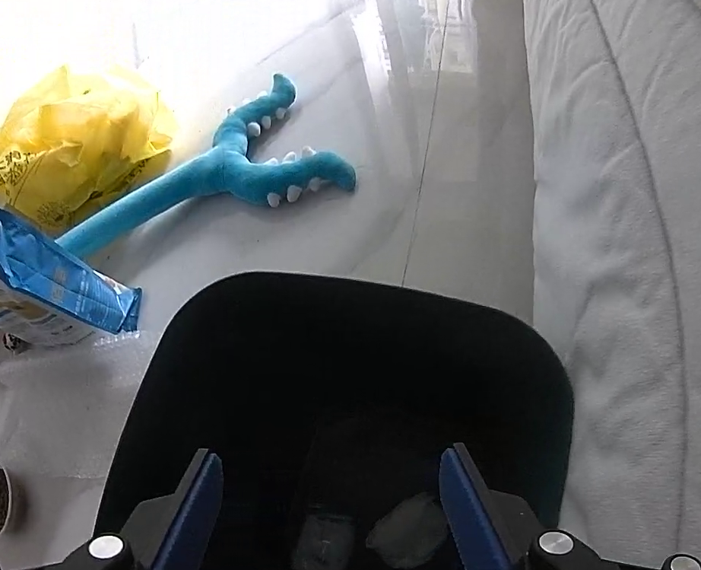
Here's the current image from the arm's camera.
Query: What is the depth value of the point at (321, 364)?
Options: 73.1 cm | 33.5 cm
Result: 33.5 cm
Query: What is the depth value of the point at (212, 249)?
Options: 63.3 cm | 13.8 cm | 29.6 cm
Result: 63.3 cm
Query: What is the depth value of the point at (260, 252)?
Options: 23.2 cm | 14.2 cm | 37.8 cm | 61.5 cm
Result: 61.5 cm
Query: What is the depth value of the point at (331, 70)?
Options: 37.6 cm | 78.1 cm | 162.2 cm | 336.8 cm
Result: 78.1 cm
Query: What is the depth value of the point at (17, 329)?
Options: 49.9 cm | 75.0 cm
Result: 49.9 cm
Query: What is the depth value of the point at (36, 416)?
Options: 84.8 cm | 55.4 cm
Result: 55.4 cm
